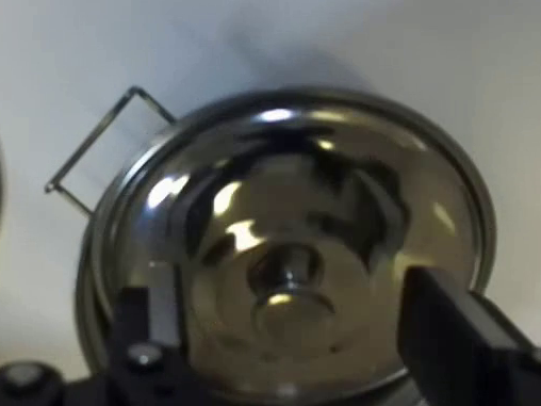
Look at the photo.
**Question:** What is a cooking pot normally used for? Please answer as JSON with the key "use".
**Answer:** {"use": "cooking food"}

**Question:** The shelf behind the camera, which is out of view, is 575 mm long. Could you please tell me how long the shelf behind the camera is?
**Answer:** 575 mm

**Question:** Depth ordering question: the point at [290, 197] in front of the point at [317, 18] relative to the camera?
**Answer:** yes

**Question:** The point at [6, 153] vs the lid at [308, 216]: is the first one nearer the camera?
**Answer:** no

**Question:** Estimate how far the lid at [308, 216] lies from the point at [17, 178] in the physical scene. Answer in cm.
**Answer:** The estimated distance from the lid at [308, 216] to the point at [17, 178] is 8.7 centimeters.

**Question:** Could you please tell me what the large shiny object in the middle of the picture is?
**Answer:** A pot with a metal lid

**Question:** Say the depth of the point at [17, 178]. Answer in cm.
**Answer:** The range from the camera to the point at [17, 178] is 21.1 centimeters.

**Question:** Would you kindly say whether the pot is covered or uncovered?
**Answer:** Covered

